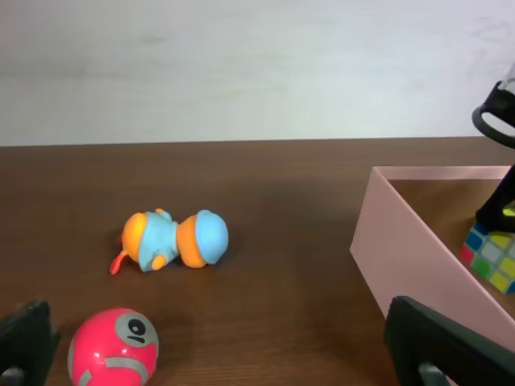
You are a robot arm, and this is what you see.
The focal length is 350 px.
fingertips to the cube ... 335 millimetres
